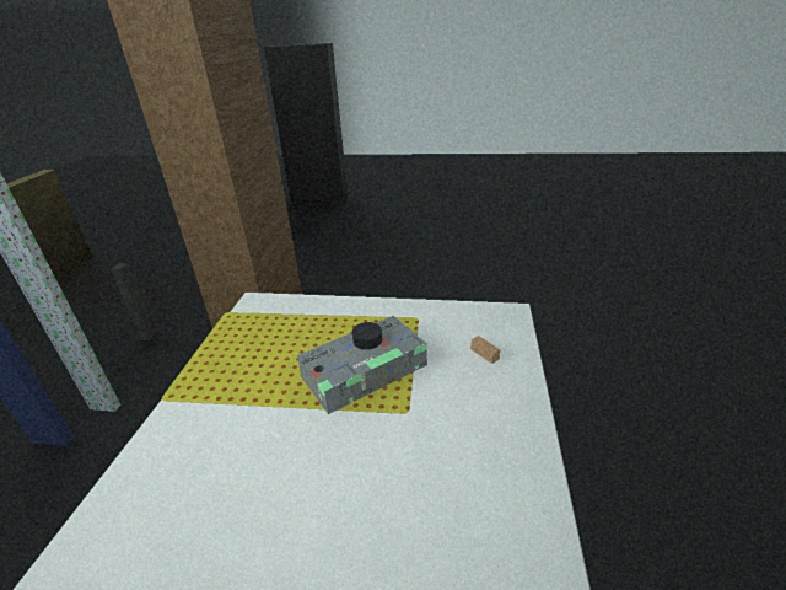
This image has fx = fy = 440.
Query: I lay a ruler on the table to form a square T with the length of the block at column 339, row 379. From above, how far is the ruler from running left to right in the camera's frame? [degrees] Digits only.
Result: 58
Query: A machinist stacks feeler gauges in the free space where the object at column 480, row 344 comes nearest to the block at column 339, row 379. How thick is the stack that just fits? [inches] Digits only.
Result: 3.8
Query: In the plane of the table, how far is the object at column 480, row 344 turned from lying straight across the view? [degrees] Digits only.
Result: 54
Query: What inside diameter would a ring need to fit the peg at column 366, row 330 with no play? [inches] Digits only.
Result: 2.1
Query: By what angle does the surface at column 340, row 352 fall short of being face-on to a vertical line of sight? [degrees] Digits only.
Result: 0
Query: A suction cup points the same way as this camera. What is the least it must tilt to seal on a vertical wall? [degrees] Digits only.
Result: 32
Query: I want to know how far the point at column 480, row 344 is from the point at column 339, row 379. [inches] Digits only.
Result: 11.0
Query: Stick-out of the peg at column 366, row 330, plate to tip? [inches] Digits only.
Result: 0.9
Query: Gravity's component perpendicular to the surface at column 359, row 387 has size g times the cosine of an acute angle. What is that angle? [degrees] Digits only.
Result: 90
